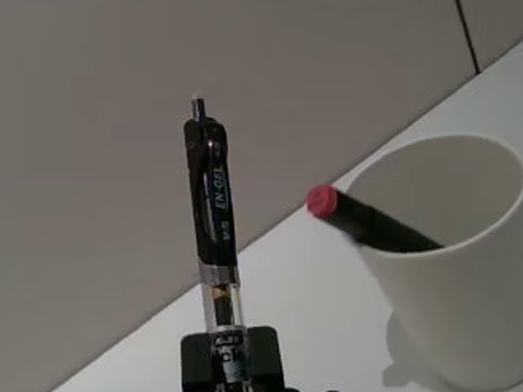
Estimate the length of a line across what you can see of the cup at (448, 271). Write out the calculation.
Actual size ≈ 12.7 cm
Endpoints: (434, 138), (461, 388)
Size in pixels = sqrt((461 - 434)^2 + (388 - 138)^2) = 251 px
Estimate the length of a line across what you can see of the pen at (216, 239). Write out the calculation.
Actual size ≈ 1.1 cm
Endpoints: (197, 242), (235, 238)
Size in pixels = sqrt((235 - 197)^2 + (242 - 238)^2) = 38 px
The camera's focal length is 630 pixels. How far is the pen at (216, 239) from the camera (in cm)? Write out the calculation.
Depth = focal length * actual size / size in pixels = 630 * 1.1 / 38 = 18.2 cm
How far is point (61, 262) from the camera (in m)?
0.437
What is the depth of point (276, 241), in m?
0.491
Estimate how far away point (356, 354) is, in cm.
36.7
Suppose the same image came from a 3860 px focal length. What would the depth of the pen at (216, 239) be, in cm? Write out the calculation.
Depth = focal length * actual size / size in pixels = 3860 * 1.1 / 38 = 111.7 cm
